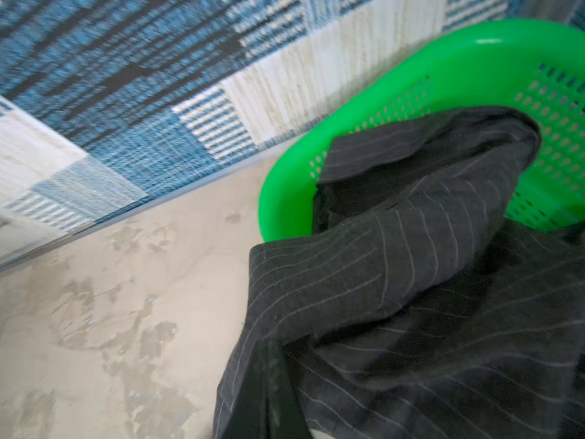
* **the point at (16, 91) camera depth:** 22.7 cm.
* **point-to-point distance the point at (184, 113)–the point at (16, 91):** 16.9 cm.
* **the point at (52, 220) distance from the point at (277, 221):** 45.6 cm.
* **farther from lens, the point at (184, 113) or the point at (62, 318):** The point at (62, 318).
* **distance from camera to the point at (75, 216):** 40.5 cm.
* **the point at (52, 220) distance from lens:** 39.7 cm.
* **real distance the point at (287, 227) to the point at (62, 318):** 41.4 cm.
